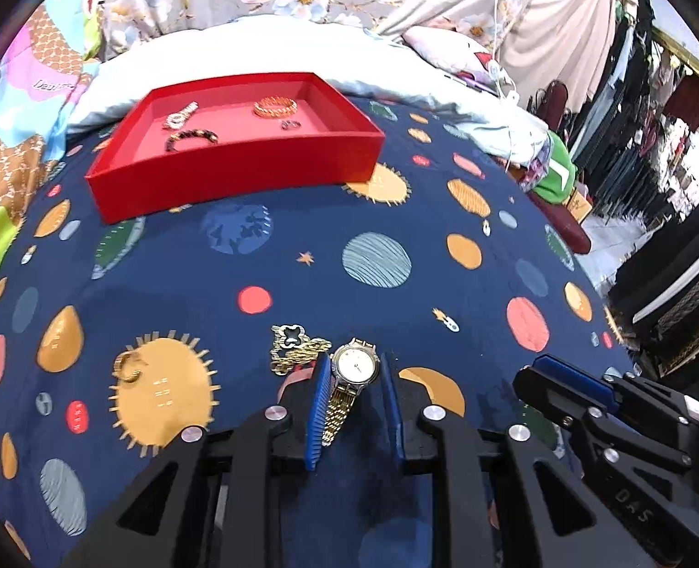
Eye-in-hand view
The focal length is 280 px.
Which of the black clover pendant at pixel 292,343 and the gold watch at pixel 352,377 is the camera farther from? The black clover pendant.
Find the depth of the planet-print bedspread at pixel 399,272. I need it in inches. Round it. 8 in.
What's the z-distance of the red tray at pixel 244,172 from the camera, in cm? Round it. 19 cm.
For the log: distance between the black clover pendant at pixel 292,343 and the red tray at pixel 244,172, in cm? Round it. 13 cm.
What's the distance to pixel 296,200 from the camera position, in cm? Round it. 21 cm.
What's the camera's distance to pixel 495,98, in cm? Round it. 72 cm.
